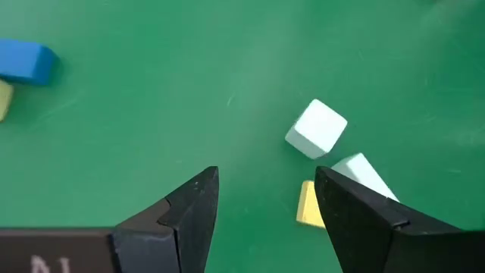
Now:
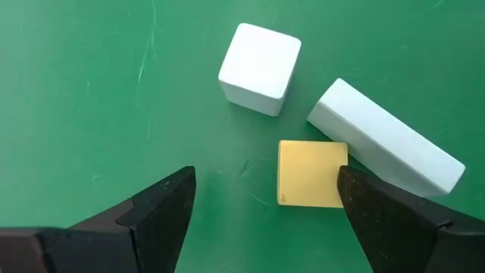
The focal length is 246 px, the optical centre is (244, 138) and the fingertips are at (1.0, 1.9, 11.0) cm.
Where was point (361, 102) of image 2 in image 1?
[370, 171]
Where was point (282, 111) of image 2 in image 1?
[318, 158]
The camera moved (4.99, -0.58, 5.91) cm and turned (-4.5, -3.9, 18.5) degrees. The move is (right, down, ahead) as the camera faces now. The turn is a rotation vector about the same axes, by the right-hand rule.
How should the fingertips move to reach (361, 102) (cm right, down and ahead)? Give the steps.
In image 1: (370, 171)
Lens distortion: small
With the camera's turn undone = (370, 171) rotated by (4.5, 3.9, -18.5) degrees = (393, 107)
Disparity in x = 393 - 361 = 32 px
Pixels from centre = 393 - 244 = 149 px
Depth = (focal length * move right - pixels from centre * move ahead) / disparity = (246 * 4.99 - 149 * 5.91) / 32 = (1227.54 - 880.59) / 32 = 346.95 / 32 = 10.8 cm
Right of the camera = (x - centre x) * depth / focal length = (361 - 244) * 10.8 / 246 = 5.1 cm
Down from the camera = (y - centre y) * depth / focal length = (102 - 138) * 10.8 / 246 = -1.6 cm
Offset = (right, down, depth) - fingertips = (5.1, -1.6, 10.8) - (1.0, 1.9, 11.0) = (4.1, -3.5, -0.2) cm
Between the fingers? no
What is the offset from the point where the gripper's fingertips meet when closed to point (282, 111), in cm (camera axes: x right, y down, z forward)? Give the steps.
In image 1: (318, 158)
Lens distortion: small
With the camera's turn undone = (318, 158) rotated by (4.5, 3.9, -18.5) degrees = (336, 111)
Disparity in x = 336 - 282 = 54 px
Pixels from centre = 336 - 244 = 92 px
Depth = (focal length * move right - pixels from centre * move ahead) / disparity = (246 * 4.99 - 92 * 5.91) / 54 = (1227.54 - 543.72) / 54 = 683.82 / 54 = 12.7 cm
Right of the camera = (x - centre x) * depth / focal length = (282 - 244) * 12.7 / 246 = 2.0 cm
Down from the camera = (y - centre y) * depth / focal length = (111 - 138) * 12.7 / 246 = -1.4 cm
Offset = (right, down, depth) - fingertips = (2.0, -1.4, 12.7) - (1.0, 1.9, 11.0) = (1.0, -3.3, 1.7) cm
Between the fingers? no
